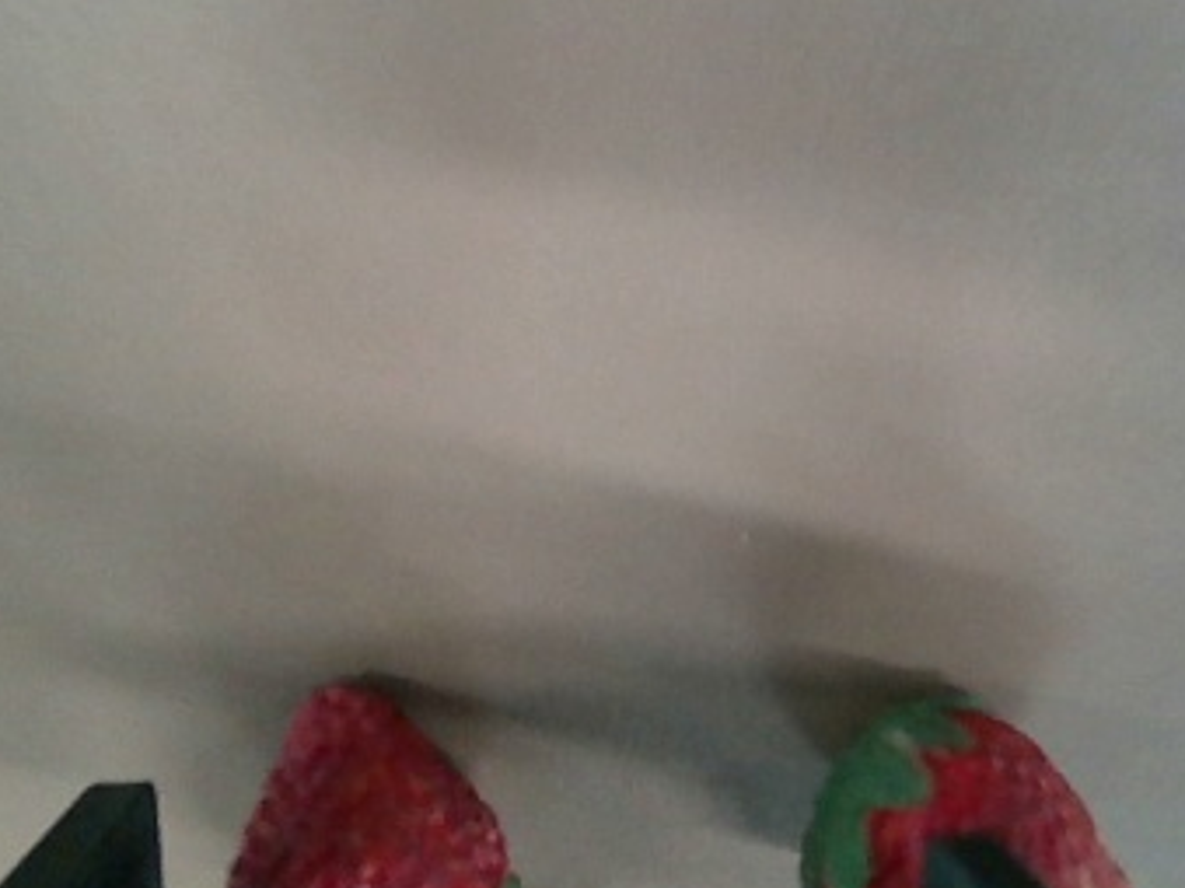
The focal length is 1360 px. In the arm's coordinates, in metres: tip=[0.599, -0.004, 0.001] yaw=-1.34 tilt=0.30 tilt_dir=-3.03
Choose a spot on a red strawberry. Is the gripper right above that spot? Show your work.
Red strawberry: at (372, 886)
Going straight down, the gripper lands at: (568, 801)
Error right in the picture: about -0.018 m
Error up in the picture: about 0.012 m (as if seen from straight overhead; perspective puts the point's pixel below the landing spot)
Picture right, in the arm's axes = (cos(yaw), sin(yaw)) = (cos(-1.34), sin(-1.34)) = (0.229, -0.973)
Picture up, in the arm's axes = (-sin(yaw), cos(yaw)) = (0.973, 0.229)
Move = error right * picture right + error up * picture up = -0.018 * (0.229, -0.973) + 0.012 * (0.973, 0.229) = (0.008, 0.020) m
New position = tip + move = (0.599, -0.004) + (0.008, 0.020) = (0.607, 0.016) m
Length of the move = sqrt(0.008^2 + 0.020^2) = 0.022 m
Lined up (within 0.02 m)? 0.022 >= 0.02, so no
